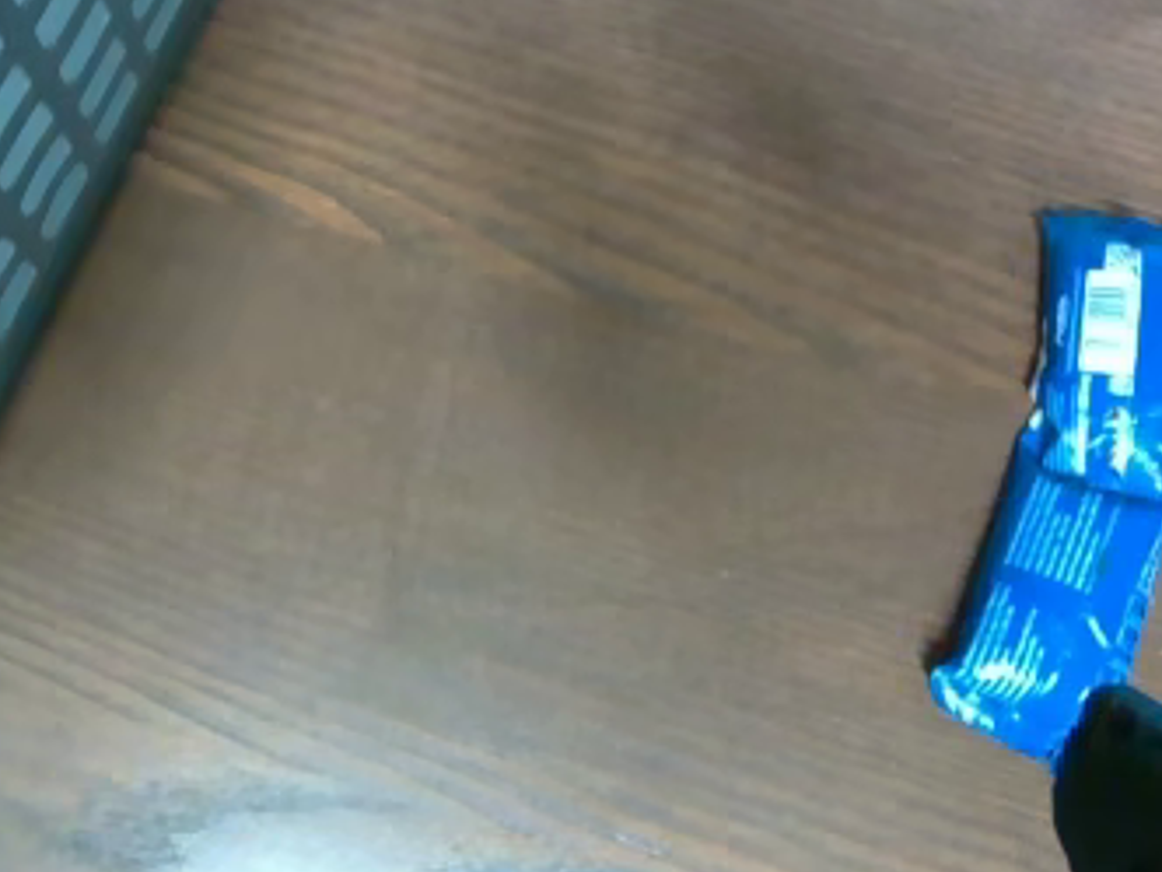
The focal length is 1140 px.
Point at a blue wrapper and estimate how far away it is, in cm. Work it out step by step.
Location: (1090, 488)
Opposite edges: (1016, 748), (1144, 221)
Size in the image = sqrt((1144 - 1016)^2 + (748 - 221)^2) = 542 px
True size: about 19.0 cm
Distance = focal length * true size / size in the image = 1140 * 19.0 / 542 = 40.0 cm
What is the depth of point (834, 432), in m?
0.404
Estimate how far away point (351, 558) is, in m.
0.392
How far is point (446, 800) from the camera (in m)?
0.371
